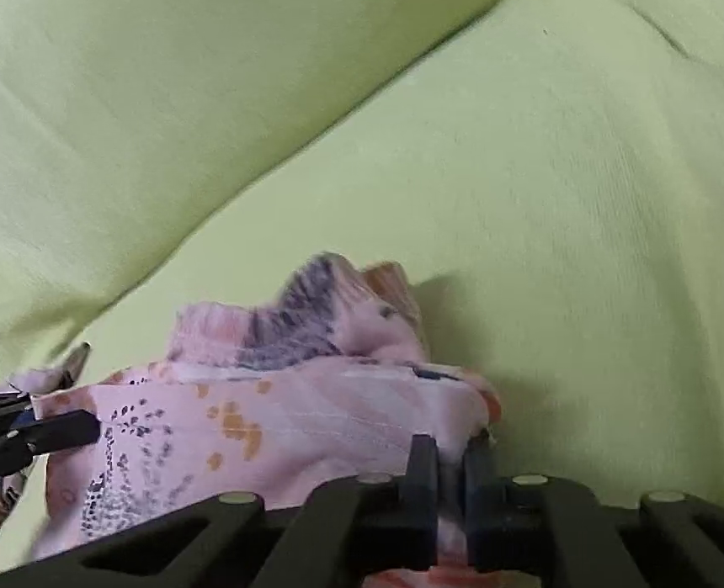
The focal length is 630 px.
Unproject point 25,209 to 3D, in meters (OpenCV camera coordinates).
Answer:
(-0.406, -0.102, 0.671)

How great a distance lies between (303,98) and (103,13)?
196mm

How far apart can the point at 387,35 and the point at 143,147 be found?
0.261 metres

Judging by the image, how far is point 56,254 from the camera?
2.353 feet

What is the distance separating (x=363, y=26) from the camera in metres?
0.456

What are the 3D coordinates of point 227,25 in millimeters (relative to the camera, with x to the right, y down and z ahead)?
(-111, -210, 458)

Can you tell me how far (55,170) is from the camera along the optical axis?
2.029 ft

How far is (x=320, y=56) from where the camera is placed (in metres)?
0.477

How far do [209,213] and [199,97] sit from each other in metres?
0.145

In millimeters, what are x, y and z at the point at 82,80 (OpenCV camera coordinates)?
(-269, -199, 527)

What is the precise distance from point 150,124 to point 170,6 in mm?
129

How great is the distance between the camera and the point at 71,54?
0.508 meters

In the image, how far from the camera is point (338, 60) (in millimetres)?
480

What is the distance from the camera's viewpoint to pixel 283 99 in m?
0.511

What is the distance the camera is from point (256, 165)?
1.874ft

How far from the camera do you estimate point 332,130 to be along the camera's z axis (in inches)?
21.47
